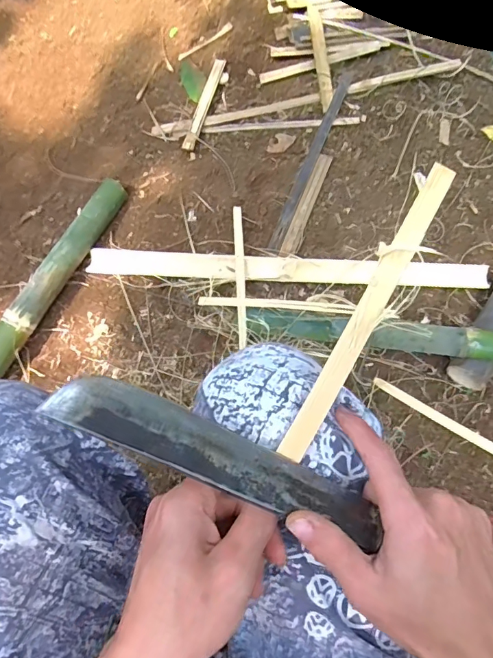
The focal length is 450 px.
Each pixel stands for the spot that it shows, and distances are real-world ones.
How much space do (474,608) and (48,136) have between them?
114.5 cm

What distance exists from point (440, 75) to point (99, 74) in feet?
2.571

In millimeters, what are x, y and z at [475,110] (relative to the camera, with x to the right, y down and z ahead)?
(493, -470, 976)

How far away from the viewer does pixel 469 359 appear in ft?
2.368

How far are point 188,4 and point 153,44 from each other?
13.6cm

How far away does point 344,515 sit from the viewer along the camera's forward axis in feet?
0.938

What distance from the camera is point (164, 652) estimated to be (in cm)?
22.6

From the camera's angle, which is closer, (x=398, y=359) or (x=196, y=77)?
(x=398, y=359)

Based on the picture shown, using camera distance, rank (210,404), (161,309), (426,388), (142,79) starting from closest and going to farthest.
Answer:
(210,404) → (426,388) → (161,309) → (142,79)

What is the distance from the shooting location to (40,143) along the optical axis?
1031 millimetres

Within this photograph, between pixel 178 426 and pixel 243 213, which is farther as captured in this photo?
pixel 243 213

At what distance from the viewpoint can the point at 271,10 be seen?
39.95 inches

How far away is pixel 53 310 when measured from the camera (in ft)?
2.799

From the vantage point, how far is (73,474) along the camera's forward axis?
1.072ft

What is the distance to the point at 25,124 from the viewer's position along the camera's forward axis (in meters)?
1.050

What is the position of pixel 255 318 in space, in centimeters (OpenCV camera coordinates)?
(1.6, -1.8, 80.9)

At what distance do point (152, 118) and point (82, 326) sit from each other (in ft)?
1.656

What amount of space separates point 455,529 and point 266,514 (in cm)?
11.2

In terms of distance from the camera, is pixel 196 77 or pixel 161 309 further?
pixel 196 77

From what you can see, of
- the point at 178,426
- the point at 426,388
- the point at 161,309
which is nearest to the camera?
the point at 178,426

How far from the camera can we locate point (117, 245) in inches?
35.71

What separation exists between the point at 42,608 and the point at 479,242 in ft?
2.951

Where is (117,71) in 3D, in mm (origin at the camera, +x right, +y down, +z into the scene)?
(-312, -622, 1091)
